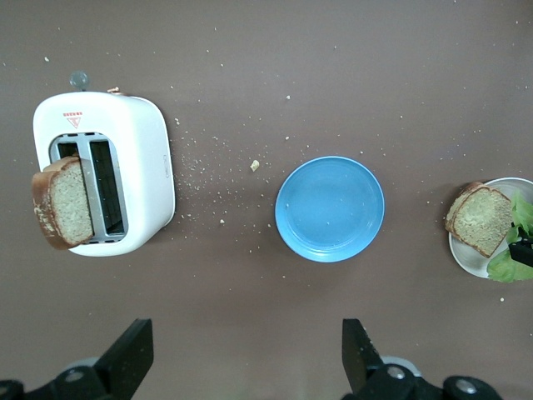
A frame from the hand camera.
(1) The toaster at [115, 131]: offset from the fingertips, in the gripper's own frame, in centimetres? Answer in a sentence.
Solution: In the gripper's frame, the offset from the fingertips to the toaster at [115, 131] is 18.7 cm left, 13.3 cm up and 25.8 cm forward.
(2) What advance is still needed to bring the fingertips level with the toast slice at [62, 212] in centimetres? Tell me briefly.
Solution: Close to 21.8 cm.
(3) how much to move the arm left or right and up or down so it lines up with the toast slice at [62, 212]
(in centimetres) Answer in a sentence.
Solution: 23.5 cm left and 3.4 cm up should do it.
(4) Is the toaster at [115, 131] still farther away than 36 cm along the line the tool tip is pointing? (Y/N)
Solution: N.
